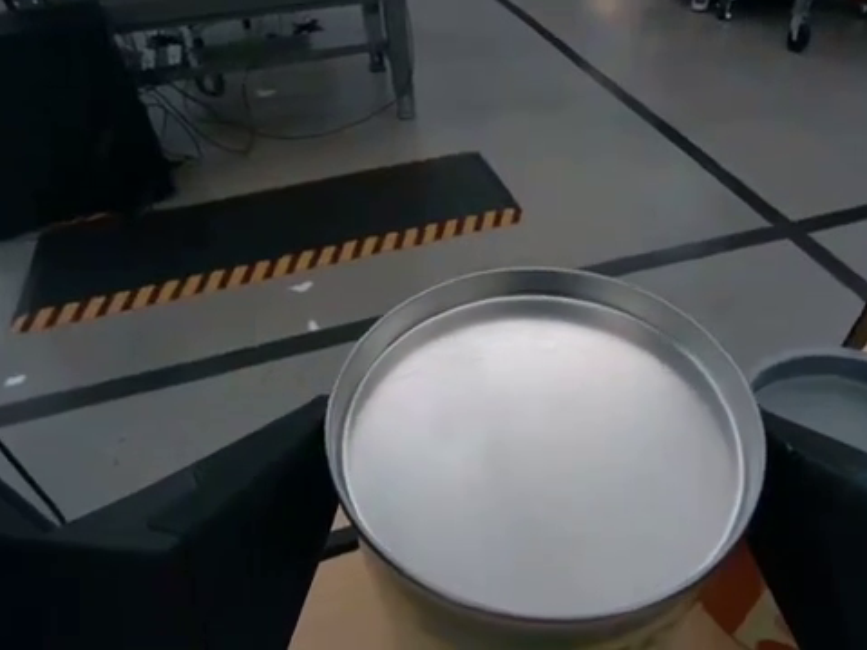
Prompt: State the distance between the gripper fingertips and the silver-topped can at [543, 433]. (Unit: meters)
Response: Looks like 0.014 m.

